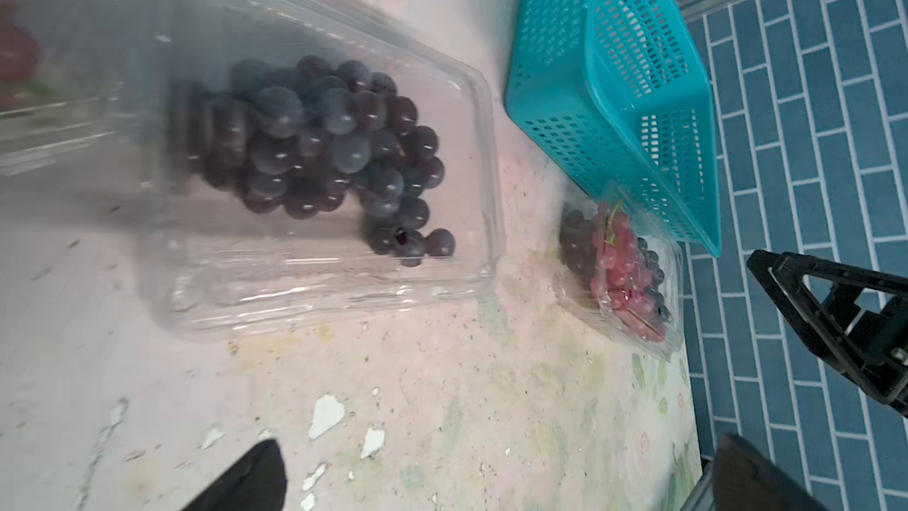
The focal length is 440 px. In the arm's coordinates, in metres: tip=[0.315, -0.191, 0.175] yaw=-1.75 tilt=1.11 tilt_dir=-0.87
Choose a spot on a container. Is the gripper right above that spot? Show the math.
Container: at (237, 271)
Where the gripper would land: (209, 387)
Offset right in the image ≈ 0.004 m
Offset up in the image ≈ 0.049 m
Image right, in the arm's axes = (cos(yaw), sin(yaw)) = (cos(-1.75), sin(-1.75)) = (-0.178, -0.984)
Image up, in the arm's axes = (-sin(yaw), cos(yaw)) = (0.984, -0.178)
Move = offset right × image right + offset up × image up = 0.004 × (-0.178, -0.984) + 0.049 × (0.984, -0.178) = (0.048, -0.013) m
Goal = tip + move = (0.315, -0.191) + (0.048, -0.013) = (0.363, -0.204) m
Length of the move = √(0.048² + (-0.013)²) = 0.050 m
Lined up (within 0.02 m)? 0.050 ≥ 0.02, so no
